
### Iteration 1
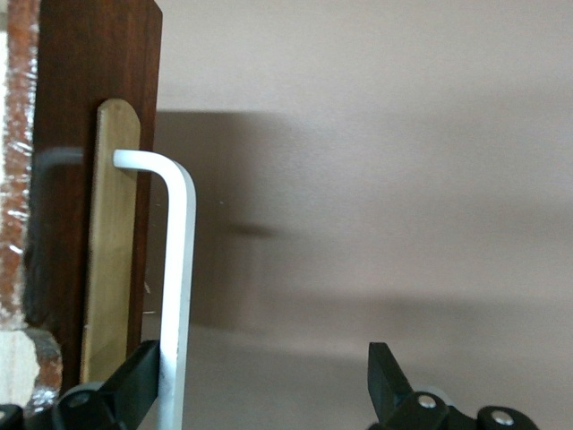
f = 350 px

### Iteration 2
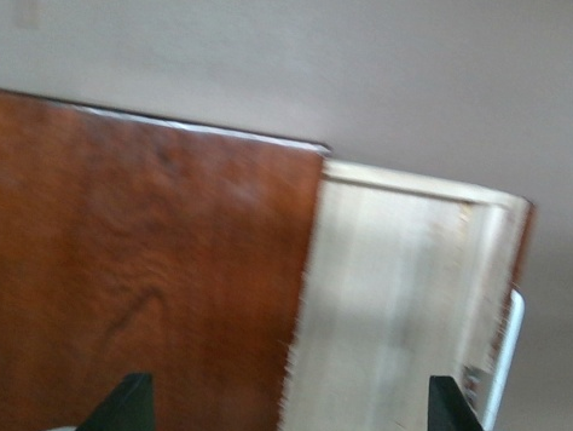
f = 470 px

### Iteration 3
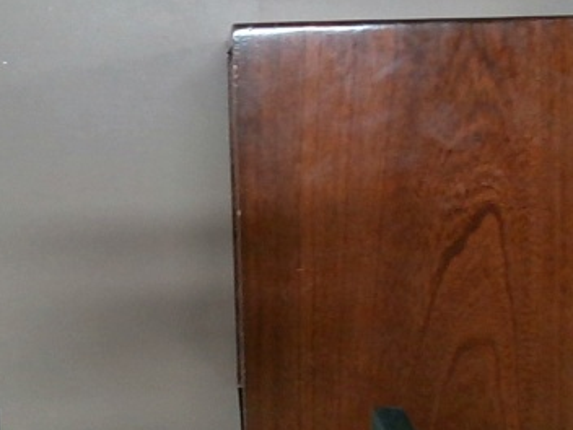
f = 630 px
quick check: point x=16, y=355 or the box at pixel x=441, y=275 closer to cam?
box at pixel x=441, y=275

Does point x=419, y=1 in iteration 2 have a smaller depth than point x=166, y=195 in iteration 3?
Yes.

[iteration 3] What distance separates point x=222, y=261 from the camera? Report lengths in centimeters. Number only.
60.6

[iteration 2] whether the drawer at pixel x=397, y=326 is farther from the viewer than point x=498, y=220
Yes.

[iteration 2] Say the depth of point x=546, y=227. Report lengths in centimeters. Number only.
52.0

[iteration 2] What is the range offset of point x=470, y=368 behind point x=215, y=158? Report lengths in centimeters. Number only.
7.6

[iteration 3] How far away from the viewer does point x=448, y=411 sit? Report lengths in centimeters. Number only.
43.4

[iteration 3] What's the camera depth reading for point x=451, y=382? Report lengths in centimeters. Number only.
42.9

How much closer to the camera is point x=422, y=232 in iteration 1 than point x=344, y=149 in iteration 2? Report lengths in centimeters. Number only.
24.6

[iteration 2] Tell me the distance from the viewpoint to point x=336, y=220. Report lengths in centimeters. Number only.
40.2

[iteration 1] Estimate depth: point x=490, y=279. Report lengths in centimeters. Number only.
25.8

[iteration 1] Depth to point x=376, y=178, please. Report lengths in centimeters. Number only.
26.9

